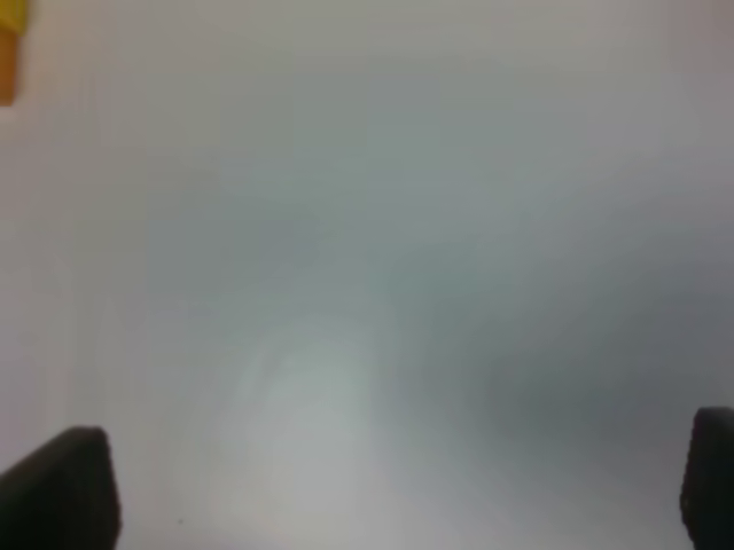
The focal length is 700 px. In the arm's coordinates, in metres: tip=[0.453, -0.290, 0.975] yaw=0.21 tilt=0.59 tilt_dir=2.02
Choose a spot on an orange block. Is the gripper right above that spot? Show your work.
Orange block: at (8, 39)
Spot straight below the gripper: (430, 417)
Gap right in the picture: about -0.214 m
Gap up in the picture: about 0.194 m
Picture right, in the arm's axes = (cos(yaw), sin(yaw)) = (cos(0.21), sin(0.21)) = (0.978, 0.208)
Picture up, in the arm's axes = (-sin(yaw), cos(yaw)) = (-0.208, 0.978)
Move = gap right * picture right + gap up * picture up = -0.214 * (0.978, 0.208) + 0.194 * (-0.208, 0.978) = (-0.250, 0.145) m
Target = tip + move = (0.453, -0.290) + (-0.250, 0.145) = (0.203, -0.145) m
Distance to move = sqrt((-0.250)^2 + 0.145^2) = 0.289 m
Lined up (within 0.02 m)? 0.289 >= 0.02, so no
